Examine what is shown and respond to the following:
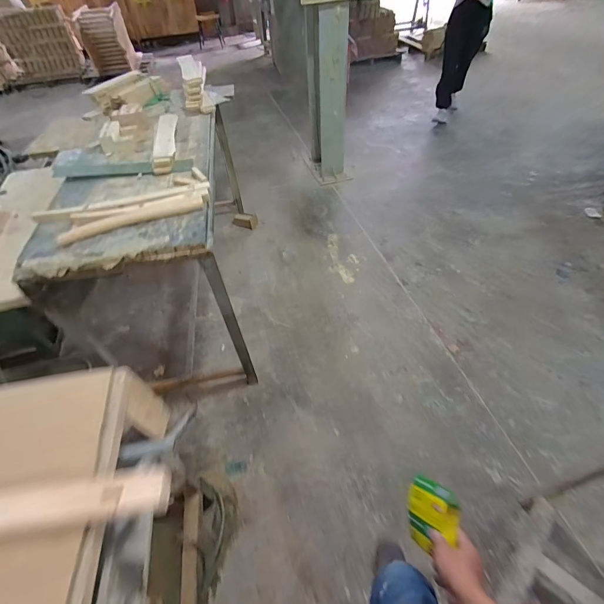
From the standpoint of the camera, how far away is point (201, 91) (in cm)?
162.0

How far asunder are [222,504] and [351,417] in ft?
2.092

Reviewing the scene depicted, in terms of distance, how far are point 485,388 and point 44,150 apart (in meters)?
2.897

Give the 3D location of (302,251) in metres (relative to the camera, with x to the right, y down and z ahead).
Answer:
(0.006, -0.348, 2.290)

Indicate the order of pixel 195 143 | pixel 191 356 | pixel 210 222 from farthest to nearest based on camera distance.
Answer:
pixel 191 356, pixel 195 143, pixel 210 222

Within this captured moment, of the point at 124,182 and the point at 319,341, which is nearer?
the point at 124,182

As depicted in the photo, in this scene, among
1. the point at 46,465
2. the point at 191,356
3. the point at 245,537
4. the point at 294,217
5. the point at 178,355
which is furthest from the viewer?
the point at 294,217

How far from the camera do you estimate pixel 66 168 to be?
1353 millimetres

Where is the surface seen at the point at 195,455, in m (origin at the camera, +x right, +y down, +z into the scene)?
(-0.452, 0.655, 1.423)

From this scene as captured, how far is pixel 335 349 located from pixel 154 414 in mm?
1207

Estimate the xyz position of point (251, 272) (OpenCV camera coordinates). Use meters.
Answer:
(-0.335, -0.192, 2.200)

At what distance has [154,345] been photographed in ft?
6.192

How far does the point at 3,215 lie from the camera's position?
1.428 meters

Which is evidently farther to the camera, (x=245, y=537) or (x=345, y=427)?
(x=345, y=427)

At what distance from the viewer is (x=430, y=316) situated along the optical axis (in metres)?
1.842

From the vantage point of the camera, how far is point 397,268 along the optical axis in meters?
2.163

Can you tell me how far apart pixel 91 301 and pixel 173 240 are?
1421 mm

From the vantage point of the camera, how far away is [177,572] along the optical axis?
3.328 feet

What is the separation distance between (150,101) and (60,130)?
70.0 centimetres

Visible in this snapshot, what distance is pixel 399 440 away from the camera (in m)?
1.466

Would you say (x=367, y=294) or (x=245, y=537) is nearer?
(x=245, y=537)

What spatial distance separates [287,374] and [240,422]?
1.030ft

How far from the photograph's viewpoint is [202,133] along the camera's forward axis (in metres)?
1.549
